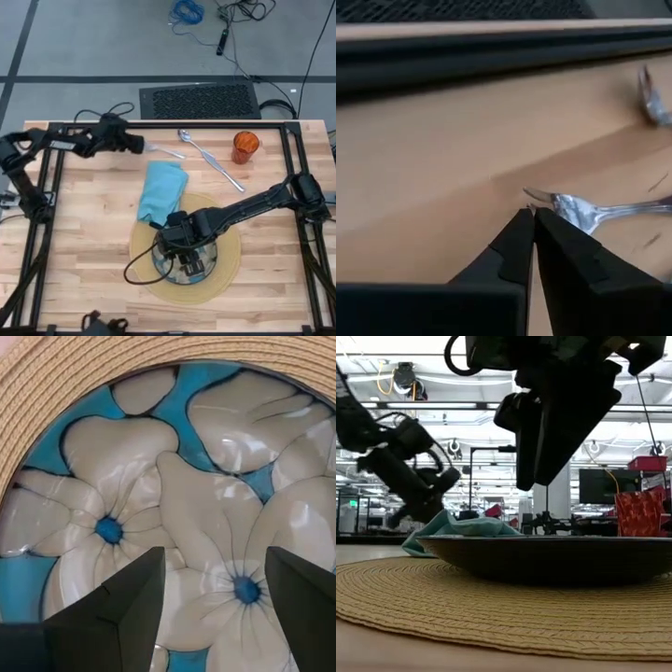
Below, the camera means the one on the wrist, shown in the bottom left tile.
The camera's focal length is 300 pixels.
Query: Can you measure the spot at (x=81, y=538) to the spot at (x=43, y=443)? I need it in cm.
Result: About 5.3 cm, straight-line.
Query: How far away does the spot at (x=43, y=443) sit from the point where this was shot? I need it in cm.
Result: I'd say 15.0 cm.
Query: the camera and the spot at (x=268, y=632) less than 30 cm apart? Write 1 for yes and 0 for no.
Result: 1
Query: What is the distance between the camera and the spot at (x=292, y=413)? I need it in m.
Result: Somewhere near 0.146 m.
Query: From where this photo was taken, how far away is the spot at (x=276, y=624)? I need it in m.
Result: Its depth is about 0.165 m.
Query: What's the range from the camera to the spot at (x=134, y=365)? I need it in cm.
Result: It's roughly 16.6 cm from the lens.
